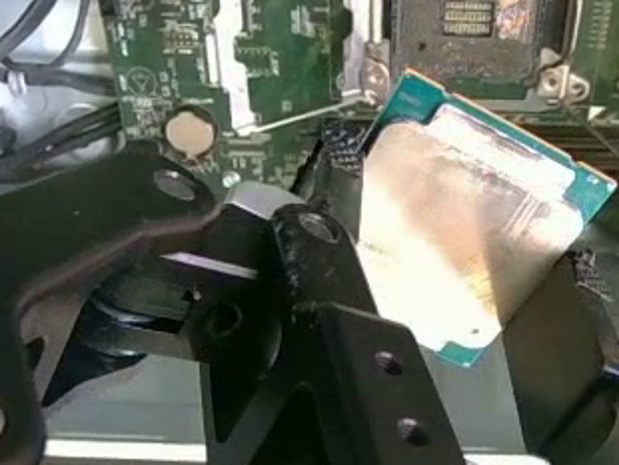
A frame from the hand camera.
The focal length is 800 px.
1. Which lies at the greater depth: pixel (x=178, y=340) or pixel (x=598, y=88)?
Pixel (x=598, y=88)
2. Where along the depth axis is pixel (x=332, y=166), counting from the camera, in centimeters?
13.5cm
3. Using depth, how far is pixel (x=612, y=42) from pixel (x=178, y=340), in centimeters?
25.2cm
